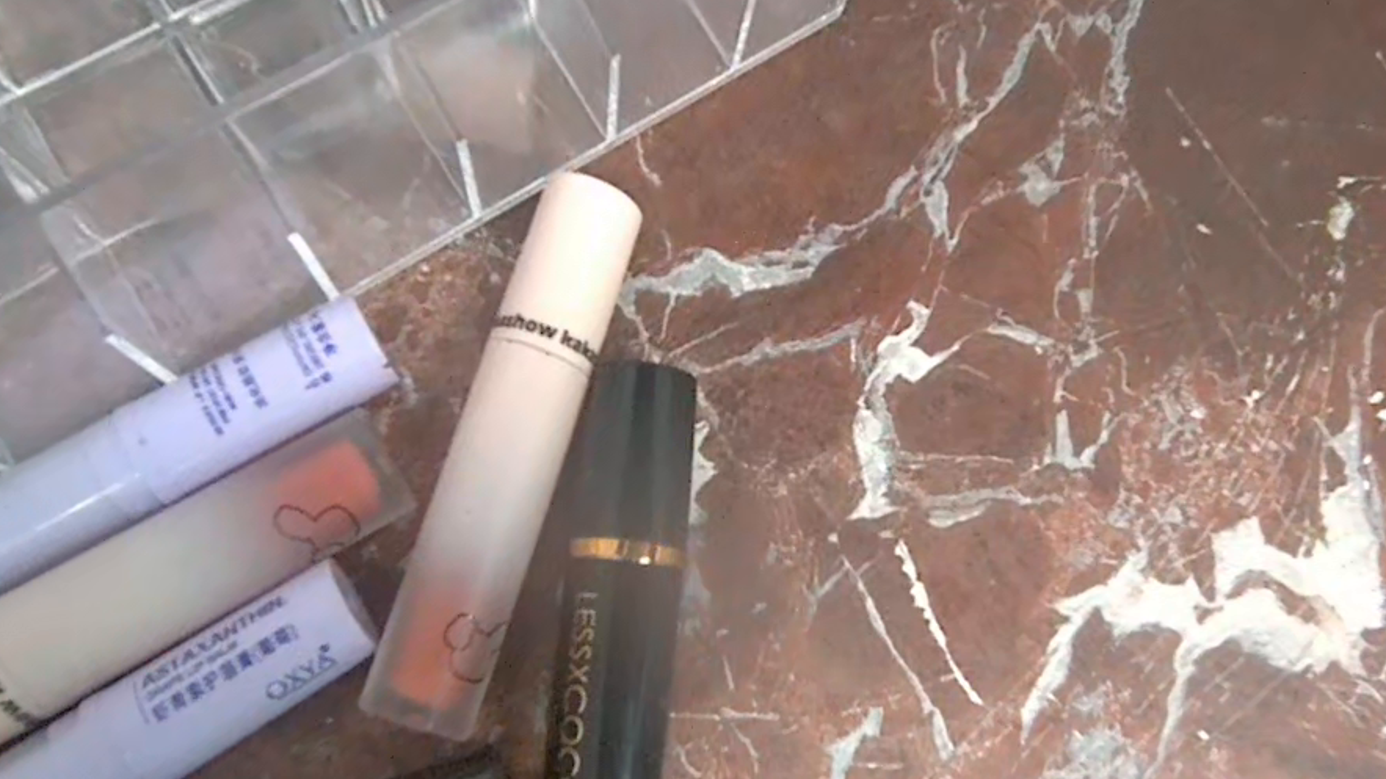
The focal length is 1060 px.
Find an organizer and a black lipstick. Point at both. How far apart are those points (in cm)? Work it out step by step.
Organizer: at (35, 113), depth ≈ 18.7 cm
Black lipstick: at (642, 408), depth ≈ 18.0 cm
Difference across the image ≈ 11.9 cm
Depth difference = 18.7 - 18.0 = 0.7 cm
Distance = √(difference across the image² + depth difference²) = √(11.9² + 0.7²) = 11.9 cm
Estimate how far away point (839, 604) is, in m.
0.197
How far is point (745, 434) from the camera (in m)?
0.200
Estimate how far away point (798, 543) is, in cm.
19.8
